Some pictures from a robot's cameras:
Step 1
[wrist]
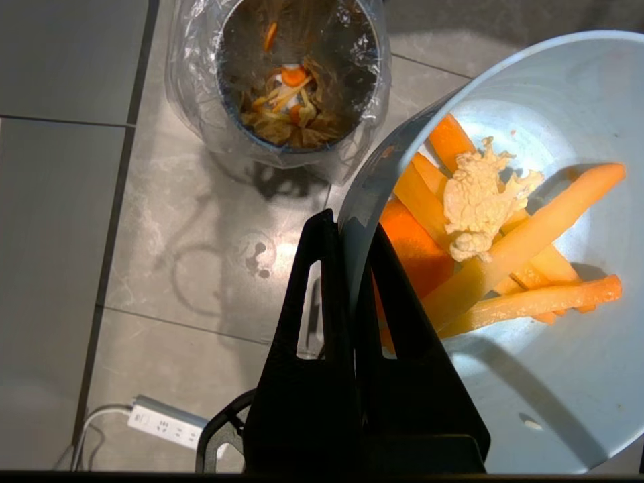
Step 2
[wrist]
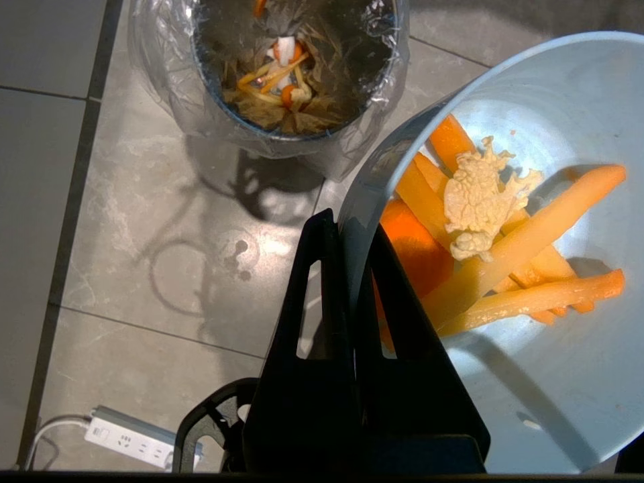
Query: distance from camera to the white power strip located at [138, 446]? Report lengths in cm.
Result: Seen from the camera, the white power strip located at [138, 446] lies at a depth of 77.9 cm.
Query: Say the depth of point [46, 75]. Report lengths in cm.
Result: From where the picture was taken, point [46, 75] is about 44.9 cm away.
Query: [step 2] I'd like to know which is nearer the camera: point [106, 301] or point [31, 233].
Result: Between point [106, 301] and point [31, 233], the one closer to the camera is point [31, 233].
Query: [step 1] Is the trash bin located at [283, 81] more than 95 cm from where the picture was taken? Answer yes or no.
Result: No.
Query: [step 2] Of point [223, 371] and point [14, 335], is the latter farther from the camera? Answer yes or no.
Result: No.
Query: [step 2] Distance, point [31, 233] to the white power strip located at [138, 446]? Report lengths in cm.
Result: Point [31, 233] and the white power strip located at [138, 446] are 47.1 cm apart.
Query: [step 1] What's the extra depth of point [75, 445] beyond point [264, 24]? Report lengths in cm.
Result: The front-to-back separation from point [264, 24] back to point [75, 445] is 31.8 cm.
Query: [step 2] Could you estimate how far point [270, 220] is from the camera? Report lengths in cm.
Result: In camera coordinates, point [270, 220] has a depth of 72.9 cm.
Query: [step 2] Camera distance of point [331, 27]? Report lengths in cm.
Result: Measured from the camera, point [331, 27] is 43.9 cm away.
